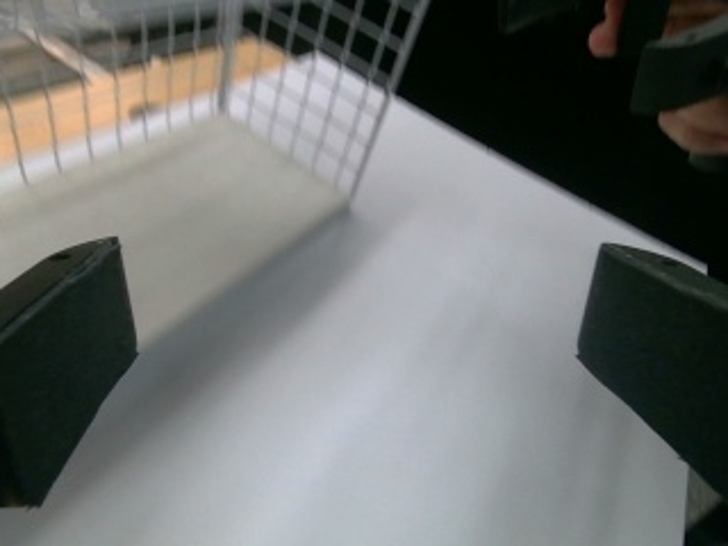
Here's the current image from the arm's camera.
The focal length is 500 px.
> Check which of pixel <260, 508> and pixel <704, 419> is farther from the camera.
Pixel <260, 508>.
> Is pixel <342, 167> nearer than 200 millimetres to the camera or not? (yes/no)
No.
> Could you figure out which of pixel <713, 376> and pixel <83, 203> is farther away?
Pixel <83, 203>.
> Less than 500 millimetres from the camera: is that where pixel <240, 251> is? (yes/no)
Yes.
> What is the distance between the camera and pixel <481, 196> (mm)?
511 millimetres.
